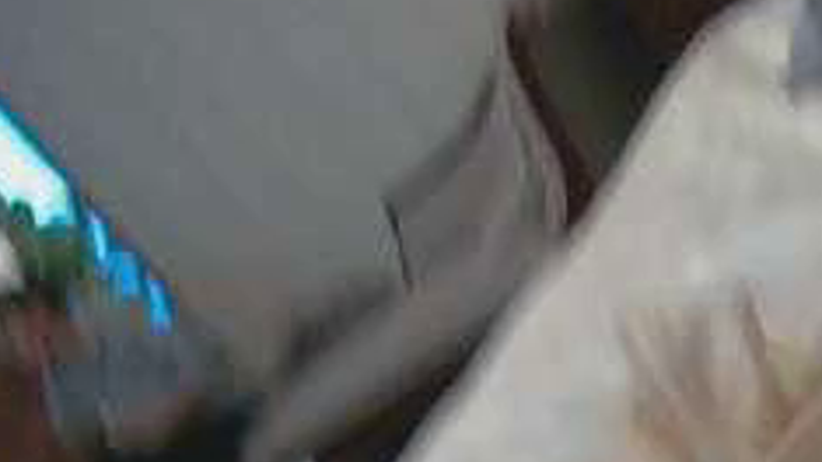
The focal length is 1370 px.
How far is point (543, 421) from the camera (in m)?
0.845
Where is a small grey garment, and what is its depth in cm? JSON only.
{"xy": [131, 376], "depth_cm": 396.8}
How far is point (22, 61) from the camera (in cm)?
448.6
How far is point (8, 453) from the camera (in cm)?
97.6
